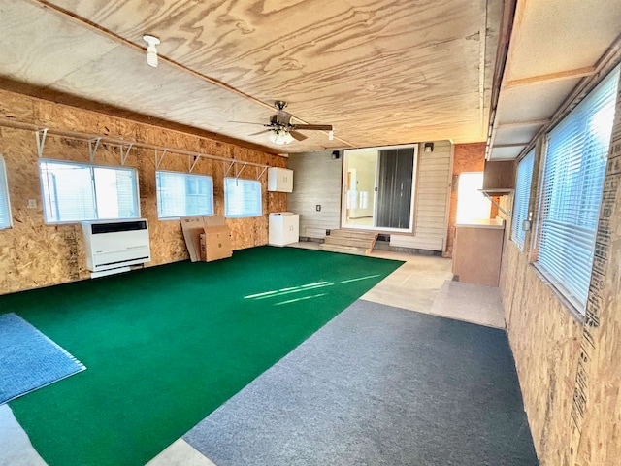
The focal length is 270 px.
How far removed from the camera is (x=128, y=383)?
1.97 metres

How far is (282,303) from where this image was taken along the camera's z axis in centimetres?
351

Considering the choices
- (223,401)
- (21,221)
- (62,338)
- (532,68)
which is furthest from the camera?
(21,221)

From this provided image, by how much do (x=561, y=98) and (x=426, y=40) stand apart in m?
1.11

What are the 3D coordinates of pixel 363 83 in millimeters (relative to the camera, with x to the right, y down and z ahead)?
(590, -1661, 3064)

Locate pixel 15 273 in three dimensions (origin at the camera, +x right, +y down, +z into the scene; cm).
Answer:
(-400, 55, 372)

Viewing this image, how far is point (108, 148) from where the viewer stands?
450 centimetres

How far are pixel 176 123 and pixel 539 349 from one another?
6068mm

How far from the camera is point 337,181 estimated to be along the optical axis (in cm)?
767

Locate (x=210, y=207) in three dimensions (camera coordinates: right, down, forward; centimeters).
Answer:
(-232, -59, 634)

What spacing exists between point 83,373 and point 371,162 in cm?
1074

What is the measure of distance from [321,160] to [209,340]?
6.21 m

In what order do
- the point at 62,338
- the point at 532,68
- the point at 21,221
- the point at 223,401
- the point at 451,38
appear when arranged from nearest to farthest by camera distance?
the point at 532,68 → the point at 223,401 → the point at 451,38 → the point at 62,338 → the point at 21,221

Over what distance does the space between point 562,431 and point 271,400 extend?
150cm

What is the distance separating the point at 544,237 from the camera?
202 centimetres

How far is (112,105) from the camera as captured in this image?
4129 millimetres

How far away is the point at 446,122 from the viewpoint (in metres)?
4.55

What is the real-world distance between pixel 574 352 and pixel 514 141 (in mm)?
2476

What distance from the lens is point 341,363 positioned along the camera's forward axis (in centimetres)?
224

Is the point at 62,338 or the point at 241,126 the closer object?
the point at 62,338

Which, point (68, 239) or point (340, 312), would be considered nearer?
point (340, 312)

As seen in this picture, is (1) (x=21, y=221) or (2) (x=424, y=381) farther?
(1) (x=21, y=221)

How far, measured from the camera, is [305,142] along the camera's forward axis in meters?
6.46
